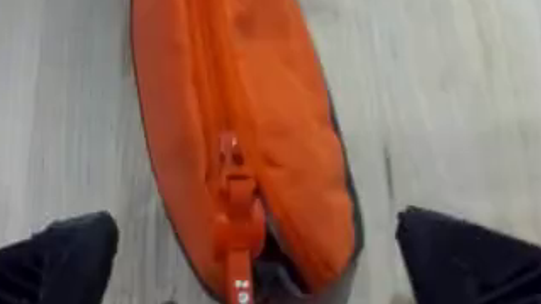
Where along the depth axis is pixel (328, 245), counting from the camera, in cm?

roughly 23.2 cm

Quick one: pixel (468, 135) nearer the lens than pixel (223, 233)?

no

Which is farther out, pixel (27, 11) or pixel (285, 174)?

pixel (27, 11)

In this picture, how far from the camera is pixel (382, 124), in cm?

roughly 31.6 cm

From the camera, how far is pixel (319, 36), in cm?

roughly 34.1 cm

